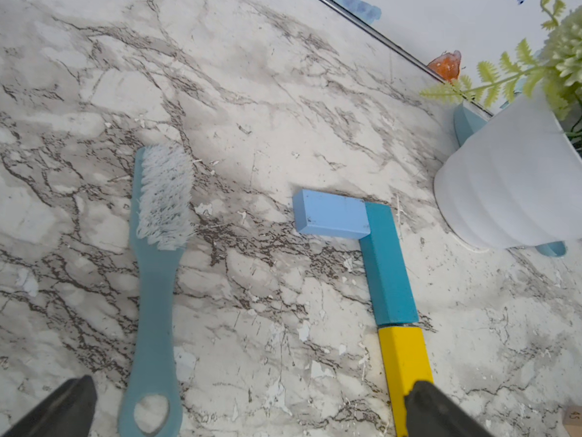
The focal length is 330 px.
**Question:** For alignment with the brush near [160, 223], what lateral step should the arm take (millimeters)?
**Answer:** left: 50mm

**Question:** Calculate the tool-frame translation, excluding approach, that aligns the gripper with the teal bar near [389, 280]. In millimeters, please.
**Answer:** right: 109mm, down: 72mm

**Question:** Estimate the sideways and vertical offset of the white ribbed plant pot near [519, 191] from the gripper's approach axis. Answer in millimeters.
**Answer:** right: 219mm, down: 20mm

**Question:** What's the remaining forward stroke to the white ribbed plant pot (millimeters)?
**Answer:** around 176mm

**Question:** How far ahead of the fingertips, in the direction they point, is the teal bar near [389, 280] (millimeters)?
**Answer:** around 137mm

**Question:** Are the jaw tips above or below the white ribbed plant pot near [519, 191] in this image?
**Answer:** below

